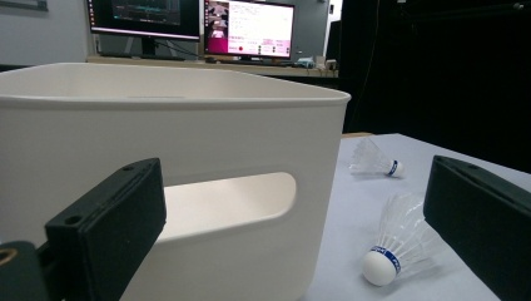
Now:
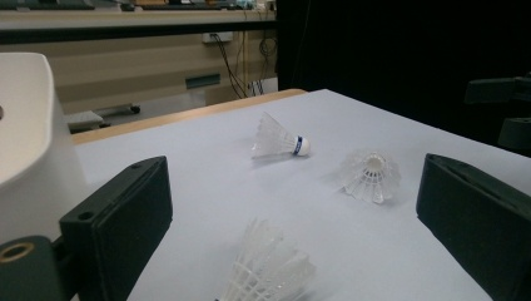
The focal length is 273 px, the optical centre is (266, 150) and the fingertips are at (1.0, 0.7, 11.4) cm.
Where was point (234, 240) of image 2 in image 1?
[360, 224]
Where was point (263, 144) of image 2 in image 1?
[361, 164]
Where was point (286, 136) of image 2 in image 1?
[381, 158]
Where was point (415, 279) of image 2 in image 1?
out of view
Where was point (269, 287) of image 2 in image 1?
[412, 248]
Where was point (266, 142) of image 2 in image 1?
[364, 162]
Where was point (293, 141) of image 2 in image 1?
[389, 163]
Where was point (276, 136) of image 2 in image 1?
[374, 157]
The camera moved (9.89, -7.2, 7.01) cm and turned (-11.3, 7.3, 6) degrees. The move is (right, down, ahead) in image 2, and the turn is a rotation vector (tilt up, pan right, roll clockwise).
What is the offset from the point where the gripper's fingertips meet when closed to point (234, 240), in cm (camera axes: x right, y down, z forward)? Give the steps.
Same point in image 1: (360, 224)
Lens distortion: small
Without the rotation = (360, 224) rotated by (11.3, -7.3, -6) degrees = (324, 159)
Parallax in x = 324 − 234 = 90 px
Pixels from centre = 324 − 266 = 58 px
Depth = (focal length × move right − pixels from centre × move ahead) ÷ parallax = (273 × 9.89 − 58 × 7.01) ÷ 90 = (2699.97 − 406.58) ÷ 90 = 2293.39 ÷ 90 = 25.5 cm
Right of the camera = (x − centre x) × depth ÷ focal length = (234 − 266) × 25.5 ÷ 273 = -3.0 cm
Down from the camera = (y − centre y) × depth ÷ focal length = (240 − 150) × 25.5 ÷ 273 = 8.4 cm
Offset = (right, down, depth) − fingertips = (-3.0, 8.4, 25.5) − (1.0, 0.7, 11.4) = (-4.0, 7.7, 14.1) cm
Between the fingers? no
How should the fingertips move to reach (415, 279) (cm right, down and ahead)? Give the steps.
Same point in image 1: out of view, so can't triangulate
Depth ≈ 21.8 cm
Right of the camera ≈ 12.1 cm
Down from the camera ≈ 10.4 cm
Offset = (right, down, depth) − fingertips = (12.1, 10.4, 21.8) − (1.0, 0.7, 11.4) = (11.1, 9.7, 10.4) cm
Between the fingers? no
